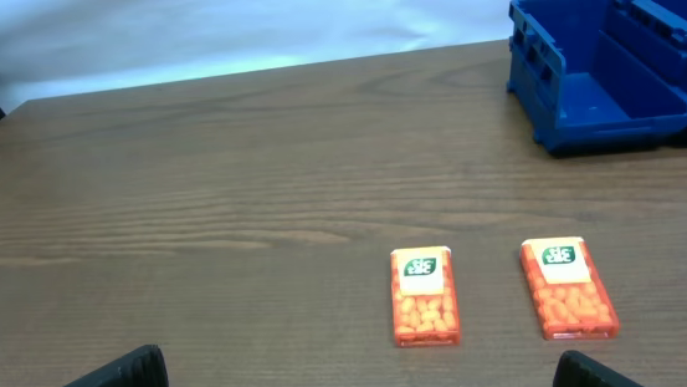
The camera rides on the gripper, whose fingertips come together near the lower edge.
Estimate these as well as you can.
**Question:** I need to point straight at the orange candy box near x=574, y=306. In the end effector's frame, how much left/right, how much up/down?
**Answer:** 11.5 centimetres right, 6.3 centimetres down

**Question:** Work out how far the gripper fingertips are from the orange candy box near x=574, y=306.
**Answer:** About 17.4 centimetres

